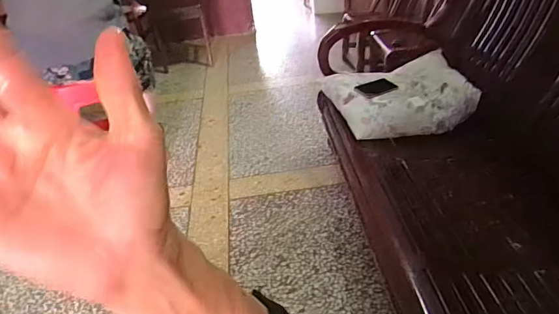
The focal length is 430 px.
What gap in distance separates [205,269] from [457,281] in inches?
34.38

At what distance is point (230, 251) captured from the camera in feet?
4.960

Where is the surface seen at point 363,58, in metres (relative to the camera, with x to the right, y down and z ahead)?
(0.529, -0.619, 2.705)

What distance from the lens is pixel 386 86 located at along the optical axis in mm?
1583

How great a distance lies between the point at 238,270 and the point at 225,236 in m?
0.175

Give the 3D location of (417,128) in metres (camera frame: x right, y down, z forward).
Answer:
(0.499, -0.103, 1.563)

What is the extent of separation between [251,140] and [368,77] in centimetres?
71.5

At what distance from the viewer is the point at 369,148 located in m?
1.448

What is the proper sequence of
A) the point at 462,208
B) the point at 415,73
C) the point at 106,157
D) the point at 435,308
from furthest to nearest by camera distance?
the point at 415,73 > the point at 462,208 > the point at 435,308 > the point at 106,157

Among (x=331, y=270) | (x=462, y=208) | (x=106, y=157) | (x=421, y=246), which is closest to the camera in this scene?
(x=106, y=157)

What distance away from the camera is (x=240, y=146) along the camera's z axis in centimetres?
211.2

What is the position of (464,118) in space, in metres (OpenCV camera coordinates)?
(0.673, -0.141, 1.571)

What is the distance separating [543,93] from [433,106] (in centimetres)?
38.5

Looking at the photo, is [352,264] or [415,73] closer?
[352,264]

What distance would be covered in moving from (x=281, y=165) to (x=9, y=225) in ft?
5.744

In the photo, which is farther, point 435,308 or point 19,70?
point 435,308

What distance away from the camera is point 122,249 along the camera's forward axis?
0.210 m

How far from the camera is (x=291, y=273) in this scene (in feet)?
4.595

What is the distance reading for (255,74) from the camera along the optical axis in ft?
9.435

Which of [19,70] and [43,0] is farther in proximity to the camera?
[43,0]

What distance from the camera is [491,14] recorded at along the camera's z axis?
158.3 centimetres

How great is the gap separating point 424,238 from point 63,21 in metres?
1.377

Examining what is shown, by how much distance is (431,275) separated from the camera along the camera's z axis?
1.005 metres
